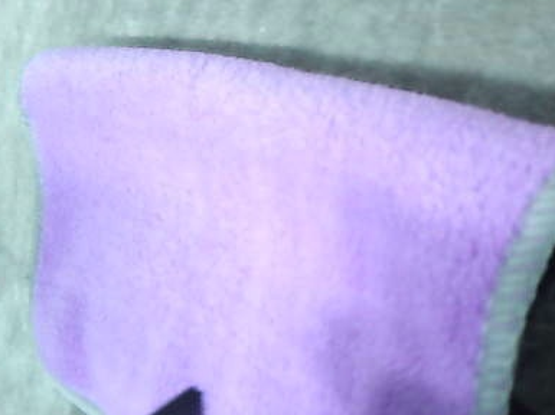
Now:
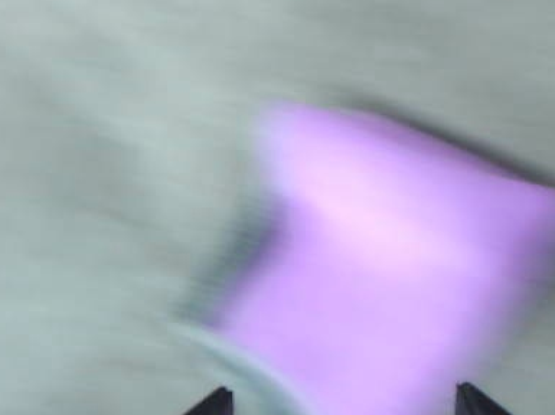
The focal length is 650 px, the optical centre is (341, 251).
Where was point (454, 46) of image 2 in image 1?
out of view
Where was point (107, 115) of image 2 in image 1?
out of view
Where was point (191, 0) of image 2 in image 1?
[25, 19]
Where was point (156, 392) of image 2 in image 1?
[40, 409]
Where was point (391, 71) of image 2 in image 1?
out of view
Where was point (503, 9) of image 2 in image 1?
out of view
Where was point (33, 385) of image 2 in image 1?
out of view
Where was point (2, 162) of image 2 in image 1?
out of view
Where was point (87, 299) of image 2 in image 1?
out of view
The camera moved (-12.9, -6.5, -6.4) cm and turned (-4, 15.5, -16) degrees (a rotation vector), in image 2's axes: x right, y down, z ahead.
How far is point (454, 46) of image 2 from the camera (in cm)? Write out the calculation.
In image 1: out of view, so can't triangulate
Estimated depth ≈ 26.7 cm
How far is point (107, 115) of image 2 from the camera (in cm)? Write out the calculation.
In image 1: out of view, so can't triangulate
Estimated depth ≈ 36.2 cm
